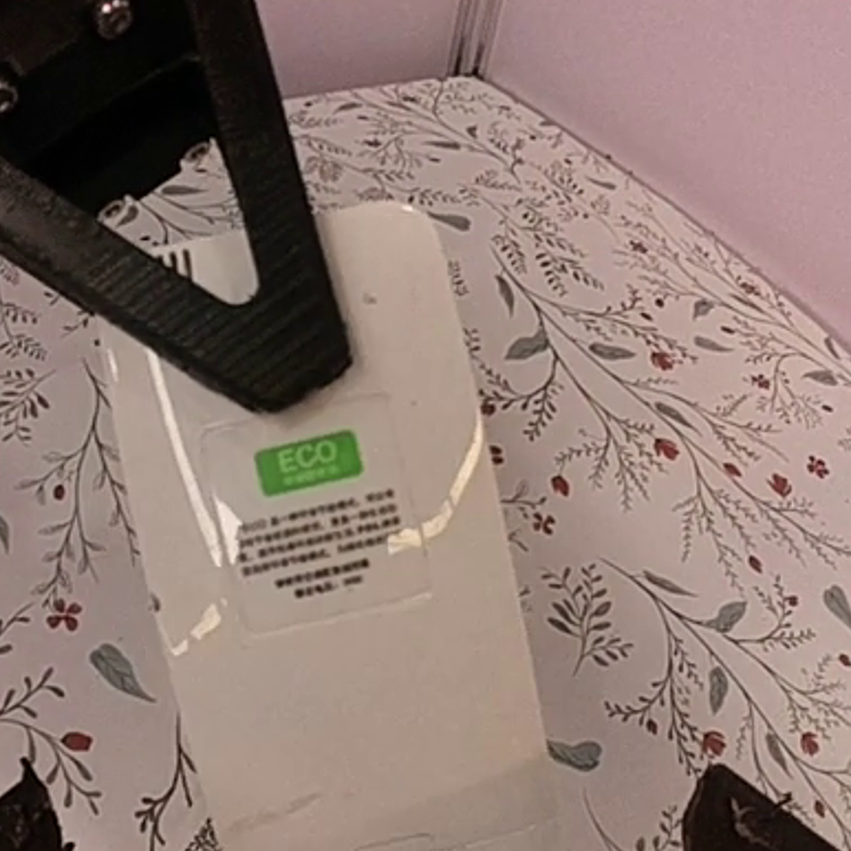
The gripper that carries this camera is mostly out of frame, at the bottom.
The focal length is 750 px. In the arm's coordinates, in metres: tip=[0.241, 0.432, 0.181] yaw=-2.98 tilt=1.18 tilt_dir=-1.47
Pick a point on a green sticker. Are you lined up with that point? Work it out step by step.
Green sticker: pixel (322, 459)
Spot straight below the gripper: (362, 842)
Gap right in the picture ≈ -0.009 m
Gap up in the picture ≈ 0.045 m
Picture right, in the arm's axes = (cos(yaw), sin(yaw)) = (cos(-2.98), sin(-2.98)) = (-0.987, -0.161)
Picture up, in the arm's axes = (-sin(yaw), cos(yaw)) = (0.161, -0.987)
Move = gap right × picture right + gap up × picture up = -0.009 × (-0.987, -0.161) + 0.045 × (0.161, -0.987) = (0.016, -0.043) m
Target = tip + move = (0.241, 0.432) + (0.016, -0.043) = (0.257, 0.389) m
Distance to move = √(0.016² + (-0.043)²) = 0.046 m
Lined up (within 0.02 m)? 0.046 ≥ 0.02, so no
